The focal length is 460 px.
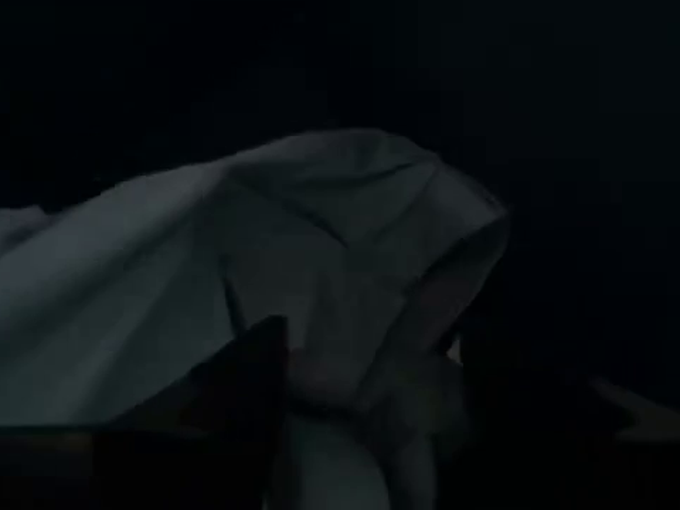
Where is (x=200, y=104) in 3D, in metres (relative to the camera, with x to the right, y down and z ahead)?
(-0.088, -0.095, 0.286)

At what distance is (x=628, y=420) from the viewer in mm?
62

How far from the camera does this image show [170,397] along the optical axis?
0.066 m

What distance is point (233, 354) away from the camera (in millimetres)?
83

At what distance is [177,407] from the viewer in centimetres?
6.3

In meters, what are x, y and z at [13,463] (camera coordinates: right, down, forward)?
(-0.026, 0.017, 0.035)

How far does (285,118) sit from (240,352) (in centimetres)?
22.6

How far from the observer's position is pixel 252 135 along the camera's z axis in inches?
11.12

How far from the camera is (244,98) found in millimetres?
288

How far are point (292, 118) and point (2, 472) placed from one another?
26.9 cm

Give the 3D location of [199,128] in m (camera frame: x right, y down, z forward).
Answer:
(-0.088, -0.079, 0.283)

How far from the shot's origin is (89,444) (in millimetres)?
35

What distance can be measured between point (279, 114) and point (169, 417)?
0.251 m

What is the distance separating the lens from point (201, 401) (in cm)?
6.5

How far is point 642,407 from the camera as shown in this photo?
6.6 cm
